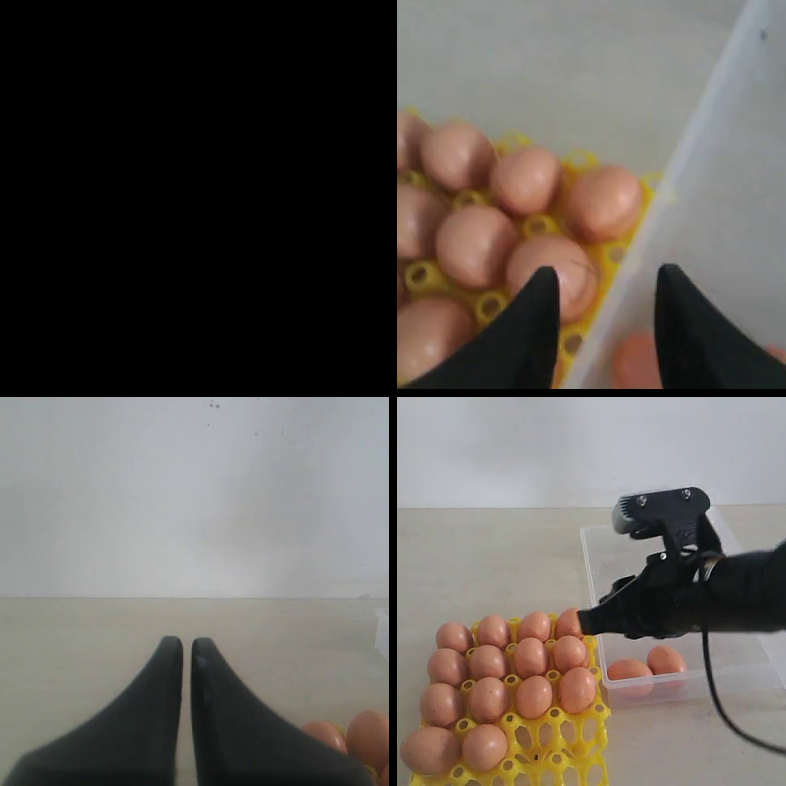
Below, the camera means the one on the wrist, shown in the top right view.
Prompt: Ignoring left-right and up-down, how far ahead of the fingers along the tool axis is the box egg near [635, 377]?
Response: ~2.3 in

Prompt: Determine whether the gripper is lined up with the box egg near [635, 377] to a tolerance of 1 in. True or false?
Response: false

